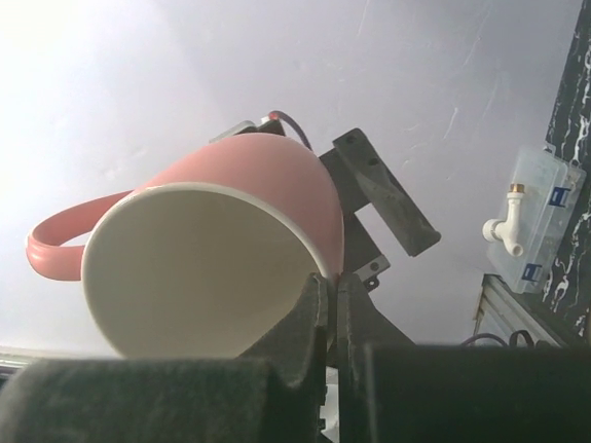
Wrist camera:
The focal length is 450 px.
Let me know the depth of the surface at column 477, row 311.
=> 841 millimetres
Let me know the depth of the surface at column 308, row 0.
=> 714 millimetres
Let me know the depth of the surface at column 541, row 146.
=> 716 millimetres
Let me know the depth of the surface at column 467, row 118.
=> 745 millimetres
Let me know the depth of the surface at column 370, row 7.
=> 710 millimetres
Let me know the depth of the surface at column 557, row 97.
=> 666 millimetres
Check whether the distance from the camera to the surface at column 517, row 227 is below 1000 millimetres. Write 1 for yes and 0 for no.
=> 1
